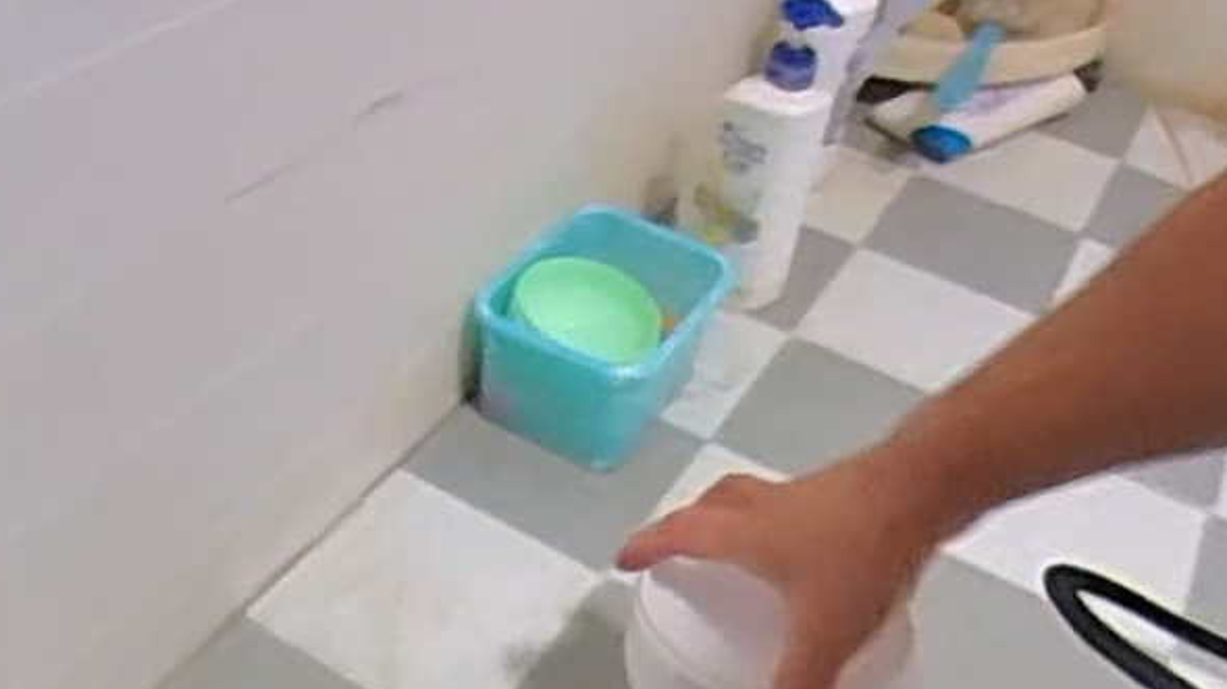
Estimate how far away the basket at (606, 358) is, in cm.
99.3
